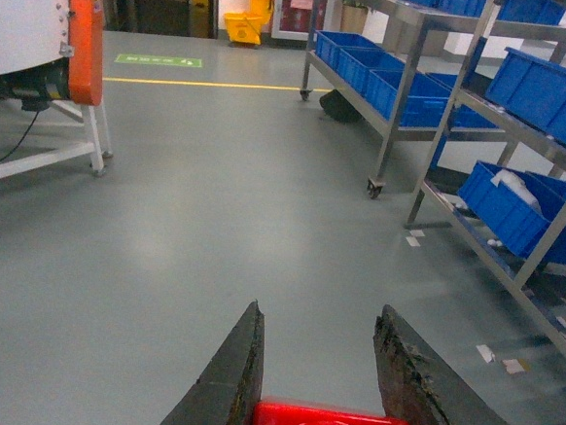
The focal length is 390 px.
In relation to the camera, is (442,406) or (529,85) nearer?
(442,406)

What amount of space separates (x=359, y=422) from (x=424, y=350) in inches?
0.79

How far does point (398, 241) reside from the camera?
5.902 feet

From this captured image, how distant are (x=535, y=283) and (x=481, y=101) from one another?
0.659 m

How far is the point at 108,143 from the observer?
208.8 cm

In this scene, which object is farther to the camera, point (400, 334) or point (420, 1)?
point (420, 1)

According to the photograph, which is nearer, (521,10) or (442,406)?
(442,406)

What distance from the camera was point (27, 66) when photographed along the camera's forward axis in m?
1.384

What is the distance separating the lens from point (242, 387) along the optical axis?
70 mm

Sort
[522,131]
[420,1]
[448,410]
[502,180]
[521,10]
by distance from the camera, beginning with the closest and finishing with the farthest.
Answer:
1. [448,410]
2. [522,131]
3. [502,180]
4. [521,10]
5. [420,1]

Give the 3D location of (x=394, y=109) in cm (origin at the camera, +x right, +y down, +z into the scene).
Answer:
(51.7, -47.9, 183.4)

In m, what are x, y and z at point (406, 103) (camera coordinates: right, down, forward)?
(0.581, -0.510, 1.847)

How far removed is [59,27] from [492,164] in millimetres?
1795

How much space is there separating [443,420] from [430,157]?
1766 mm

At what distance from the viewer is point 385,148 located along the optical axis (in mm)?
1934

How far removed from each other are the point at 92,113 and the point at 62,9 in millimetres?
450

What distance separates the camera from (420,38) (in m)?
1.650

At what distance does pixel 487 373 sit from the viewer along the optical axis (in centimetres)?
126.5

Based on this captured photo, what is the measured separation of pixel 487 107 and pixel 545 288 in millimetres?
647

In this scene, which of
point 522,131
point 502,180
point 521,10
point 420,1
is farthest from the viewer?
point 420,1

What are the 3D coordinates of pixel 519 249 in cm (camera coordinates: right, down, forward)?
(83.5, 13.2, 136.5)

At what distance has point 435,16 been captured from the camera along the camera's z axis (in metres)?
1.608

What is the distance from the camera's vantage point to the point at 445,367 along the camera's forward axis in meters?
0.073
